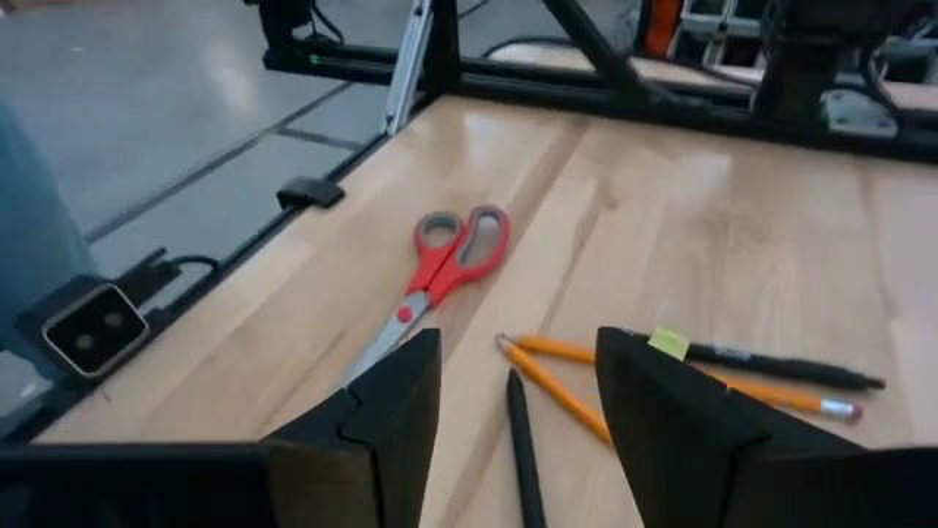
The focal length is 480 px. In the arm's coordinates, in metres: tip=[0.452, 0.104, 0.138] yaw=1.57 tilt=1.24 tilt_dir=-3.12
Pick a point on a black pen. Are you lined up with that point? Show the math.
Black pen: at (521, 446)
Where the gripper would land if it went straight down: below the picture
Error right in the picture ≈ 0.006 m
Error up in the picture ≈ 0.052 m
Picture right, in the arm's axes = (cos(yaw), sin(yaw)) = (cos(1.57), sin(1.57)) = (0.001, 1.000)
Picture up, in the arm's axes = (-sin(yaw), cos(yaw)) = (-1.000, 0.001)
Move = error right × picture right + error up × picture up = 0.006 × (0.001, 1.000) + 0.052 × (-1.000, 0.001) = (-0.052, 0.006) m
Goal = tip + move = (0.452, 0.104) + (-0.052, 0.006) = (0.400, 0.110) m
Length of the move = √((-0.052)² + 0.006²) = 0.052 m
Lined up (within 0.02 m)? 0.052 ≥ 0.02, so no
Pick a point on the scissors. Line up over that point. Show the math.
Scissors: at (447, 272)
Where the gripper would land if it went straight down: below the picture
Error right in the picture ≈ -0.034 m
Error up in the picture ≈ 0.174 m
Picture right, in the arm's axes = (cos(yaw), sin(yaw)) = (cos(1.57), sin(1.57)) = (0.001, 1.000)
Picture up, in the arm's axes = (-sin(yaw), cos(yaw)) = (-1.000, 0.001)
Move = error right × picture right + error up × picture up = -0.034 × (0.001, 1.000) + 0.174 × (-1.000, 0.001) = (-0.174, -0.034) m
Goal = tip + move = (0.452, 0.104) + (-0.174, -0.034) = (0.278, 0.070) m
Length of the move = √((-0.174)² + (-0.034)²) = 0.177 m
Lined up to begin with (within 0.02 m)? 0.177 ≥ 0.02, so no
